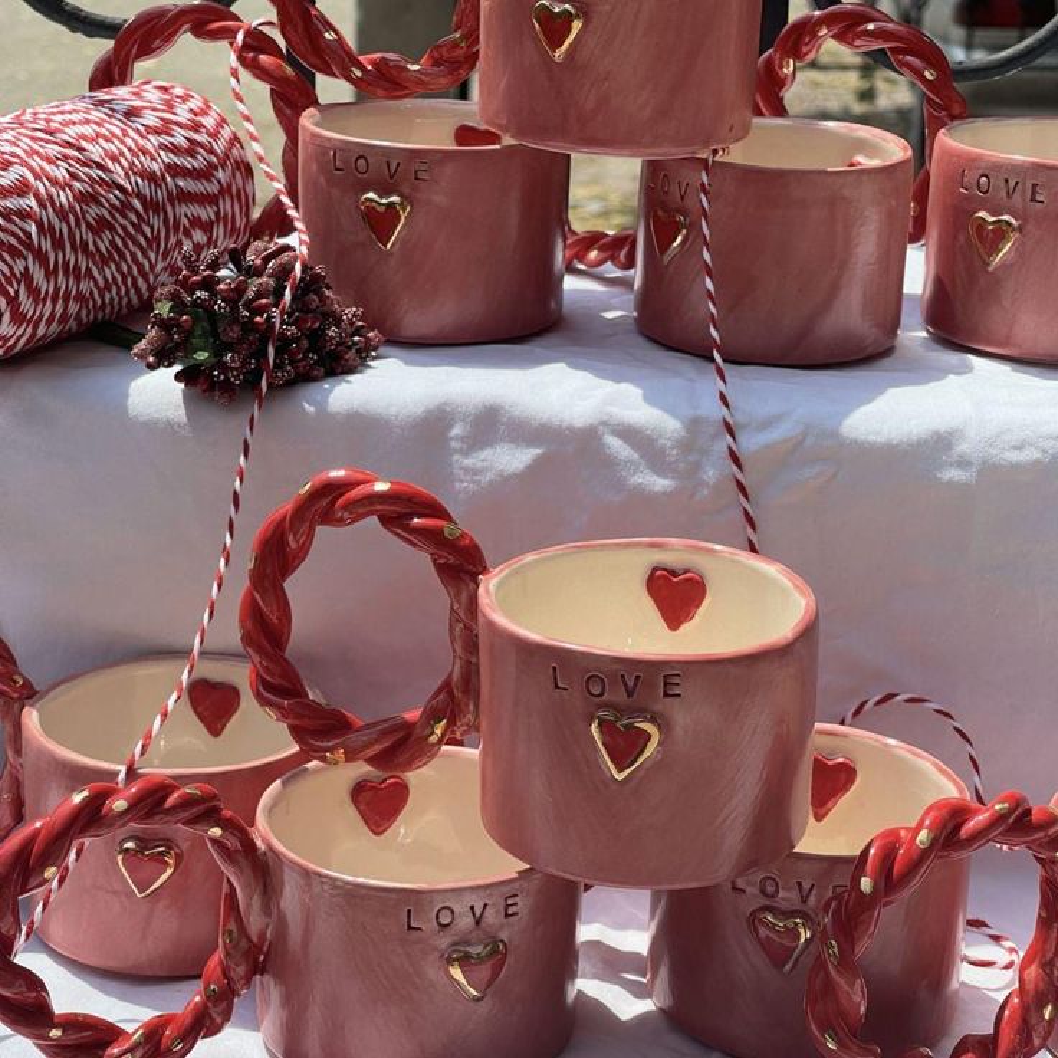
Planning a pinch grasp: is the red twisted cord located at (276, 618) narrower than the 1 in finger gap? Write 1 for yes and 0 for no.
0
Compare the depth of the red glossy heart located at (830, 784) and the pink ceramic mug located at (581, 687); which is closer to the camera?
pink ceramic mug
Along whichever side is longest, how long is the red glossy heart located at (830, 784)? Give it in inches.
0.8
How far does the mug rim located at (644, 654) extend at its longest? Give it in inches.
3.4
